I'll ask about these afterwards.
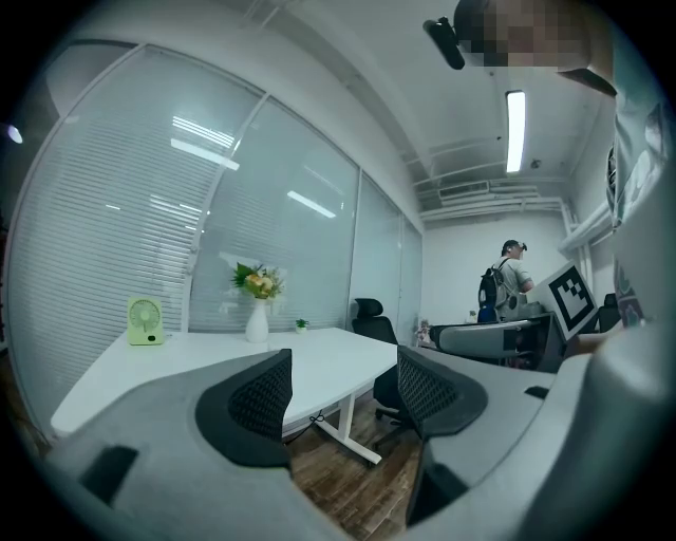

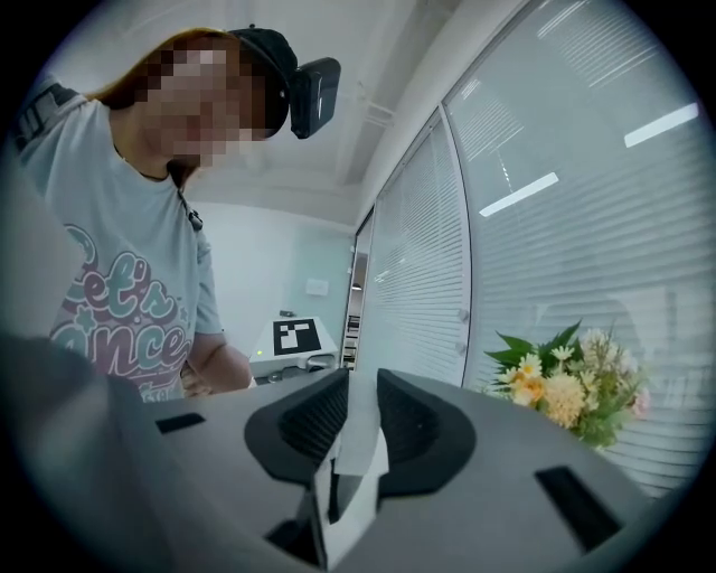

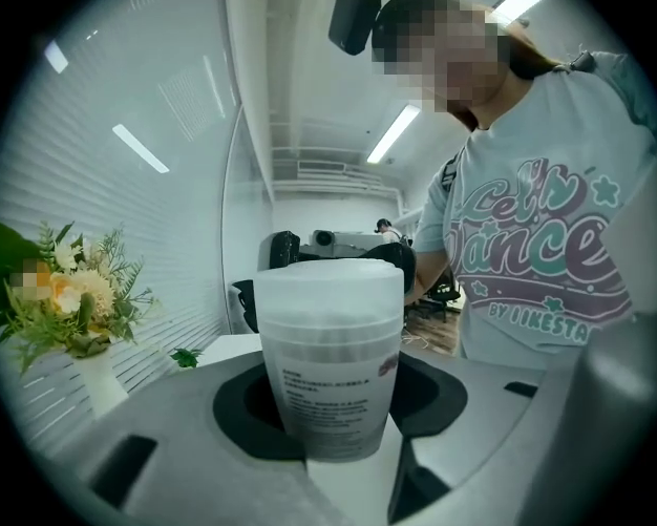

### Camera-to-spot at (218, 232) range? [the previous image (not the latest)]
About 1.96 metres

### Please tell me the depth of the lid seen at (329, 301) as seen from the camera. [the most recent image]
About 0.05 metres

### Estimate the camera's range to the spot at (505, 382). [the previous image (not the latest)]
About 0.17 metres

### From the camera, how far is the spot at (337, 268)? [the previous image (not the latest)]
About 2.42 metres

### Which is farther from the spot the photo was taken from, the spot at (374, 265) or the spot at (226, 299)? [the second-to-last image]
The spot at (226, 299)

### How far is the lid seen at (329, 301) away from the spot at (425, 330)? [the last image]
About 2.57 metres

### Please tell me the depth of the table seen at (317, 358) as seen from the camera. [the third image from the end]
About 0.57 metres

